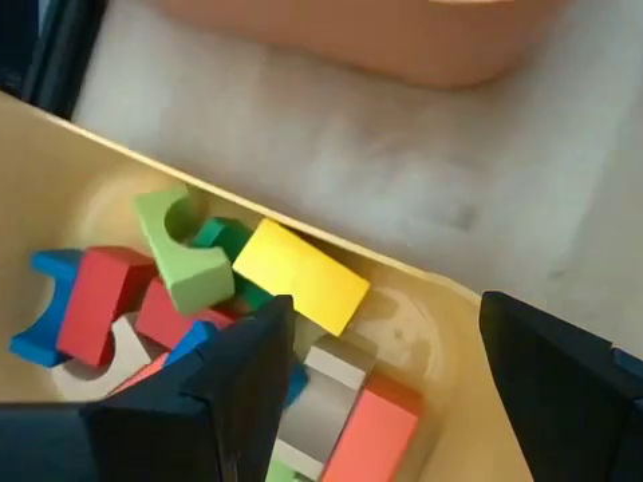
What is the depth value of the point at (158, 103) in cm? Reply in plain English. -> The estimated depth of the point at (158, 103) from the camera is 26.3 cm.
Work out how much farther the point at (62, 141) lies from the camera than the point at (280, 280) does. [cm] Reply in plain English. -> The additional distance from the camera to the point at (62, 141), beyond the point at (280, 280), is 4.8 cm.
Is the point at (444, 449) further away from the camera than the point at (161, 107)? True or false? -> false
the camera and the point at (181, 379) less than 3 cm apart? True or false? -> false
Estimate, in the real 3D scene, the distance from the point at (158, 103) to the point at (62, 141). [cm] Reply in plain English. -> The point at (158, 103) and the point at (62, 141) sit about 5.6 cm from each other.
is the point at (73, 303) further away than 10 cm from cam
True or false? -> true
